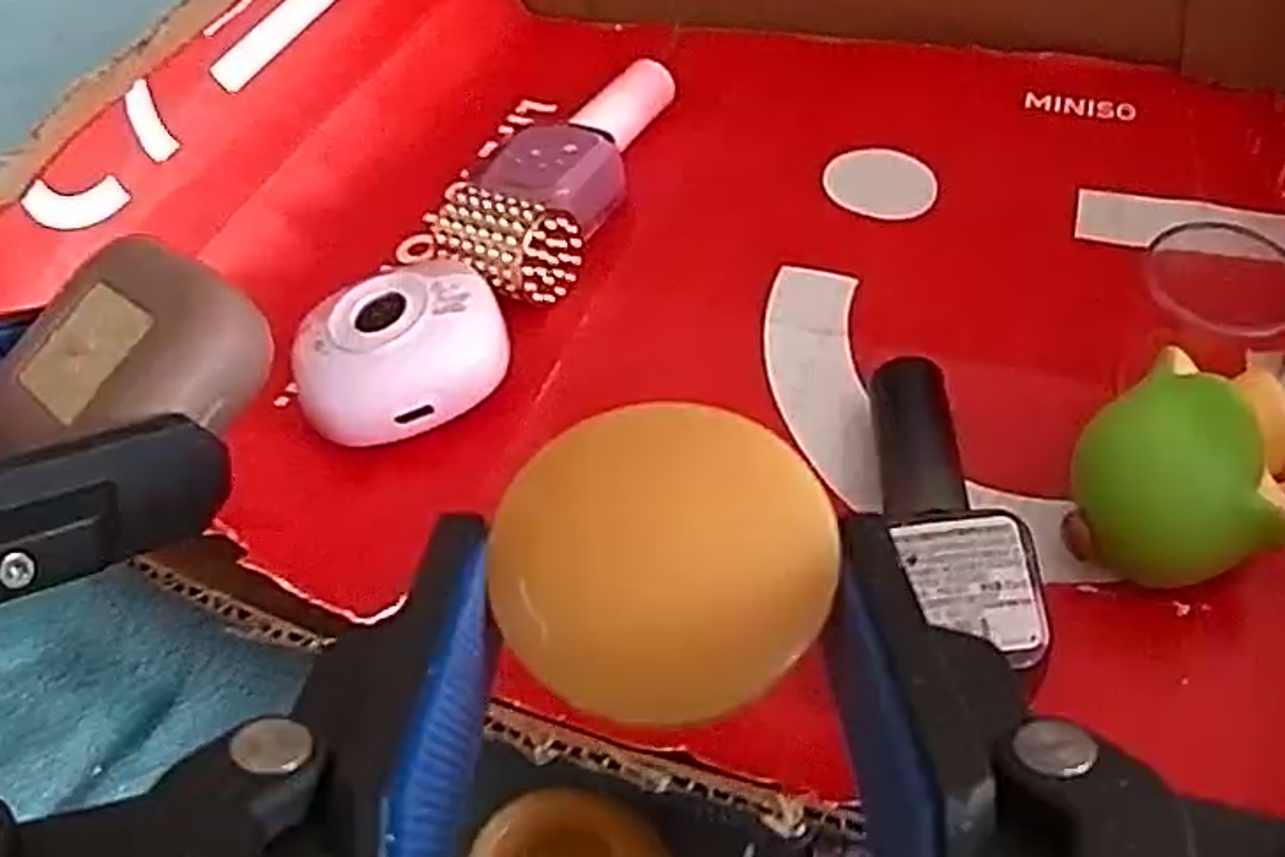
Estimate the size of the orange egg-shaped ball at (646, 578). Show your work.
True size: about 3.6 cm
Edges: (551, 688), (773, 434)
Size in pixels = sqrt((773 - 551)^2 + (688 - 434)^2) = 337 px
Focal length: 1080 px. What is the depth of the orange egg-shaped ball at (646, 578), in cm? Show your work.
Depth = focal length * true size / size in pixels = 1080 * 3.6 / 337 = 11.5 cm
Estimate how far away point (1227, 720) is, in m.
0.166
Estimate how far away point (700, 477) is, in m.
0.113
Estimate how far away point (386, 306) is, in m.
0.249
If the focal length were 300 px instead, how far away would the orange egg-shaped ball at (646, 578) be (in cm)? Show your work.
Depth = focal length * true size / size in pixels = 300 * 3.6 / 337 = 3.2 cm
